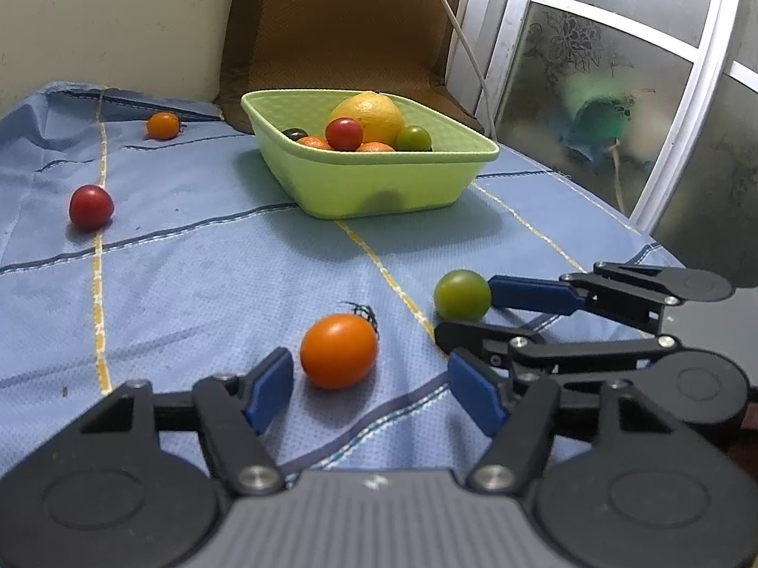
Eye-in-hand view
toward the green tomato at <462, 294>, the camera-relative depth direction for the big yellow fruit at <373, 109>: closer
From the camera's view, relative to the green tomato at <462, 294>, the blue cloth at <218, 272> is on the left.
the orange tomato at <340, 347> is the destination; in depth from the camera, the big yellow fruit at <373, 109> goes closer
